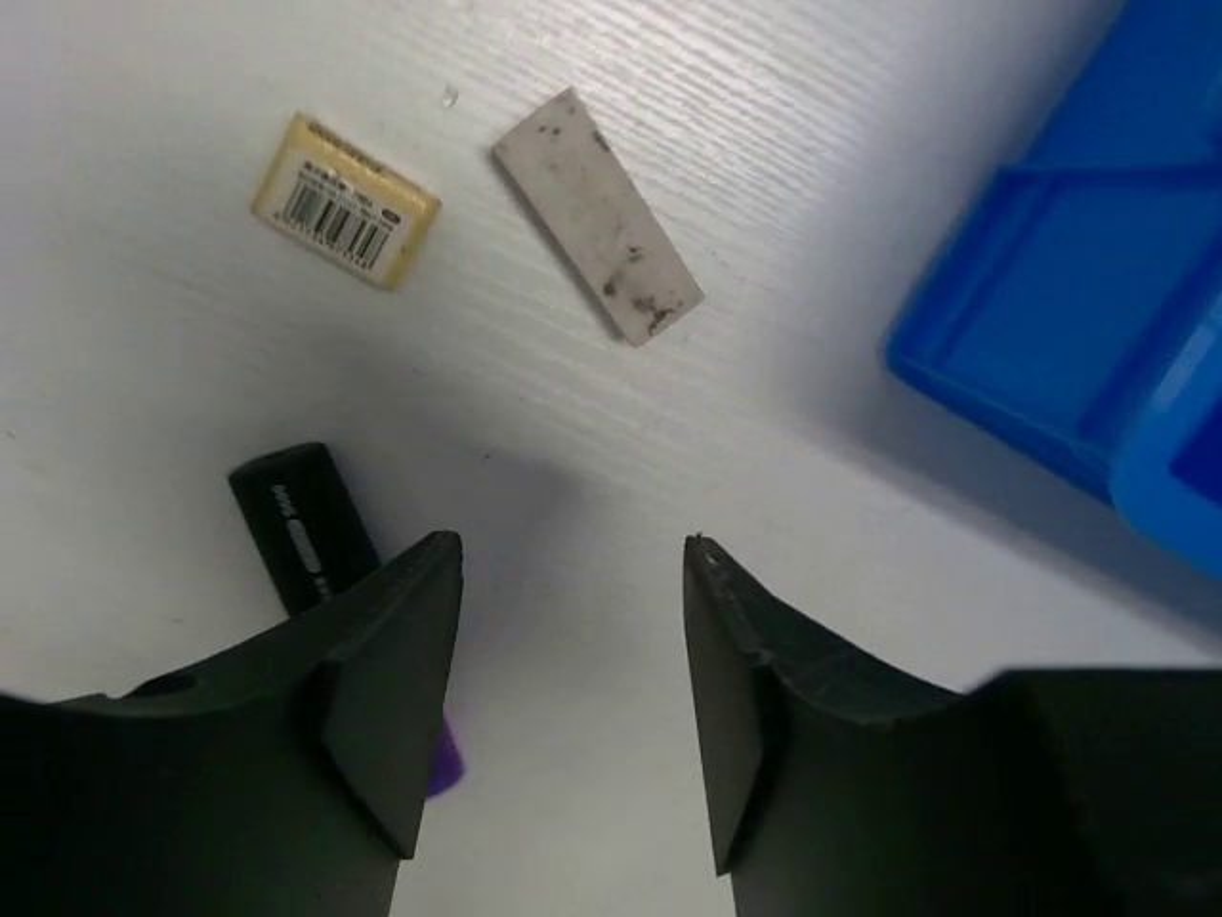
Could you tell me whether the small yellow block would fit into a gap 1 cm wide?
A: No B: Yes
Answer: A
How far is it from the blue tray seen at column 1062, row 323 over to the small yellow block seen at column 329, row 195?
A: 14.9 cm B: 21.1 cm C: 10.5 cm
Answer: A
